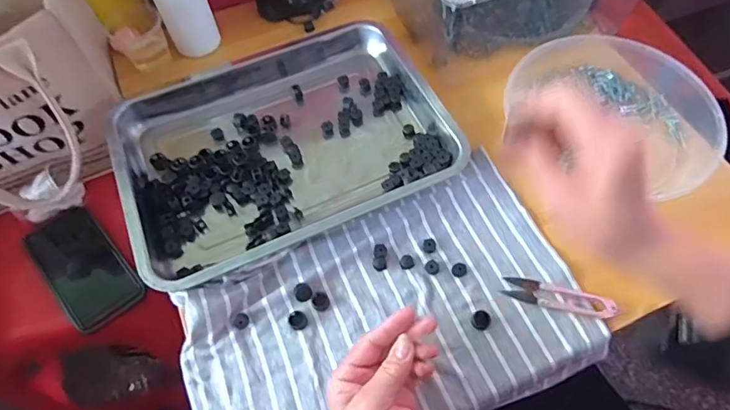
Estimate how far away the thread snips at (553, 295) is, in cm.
46.4
